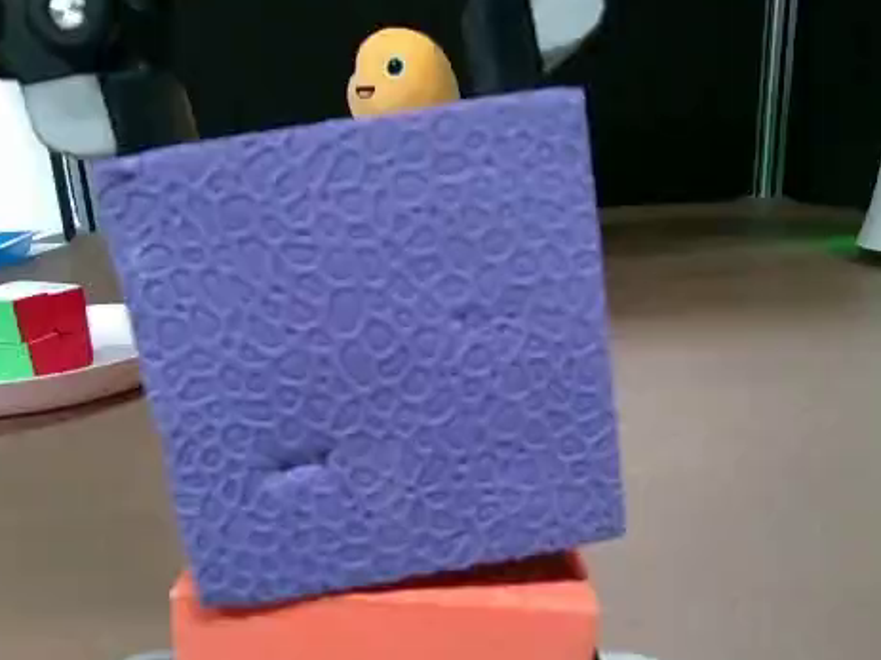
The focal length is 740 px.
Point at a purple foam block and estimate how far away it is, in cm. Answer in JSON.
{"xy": [364, 299], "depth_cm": 8.6}
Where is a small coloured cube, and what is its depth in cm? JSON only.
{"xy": [21, 330], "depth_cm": 39.7}
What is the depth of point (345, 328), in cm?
8.7
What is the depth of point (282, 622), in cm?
9.7
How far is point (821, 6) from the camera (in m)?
1.137
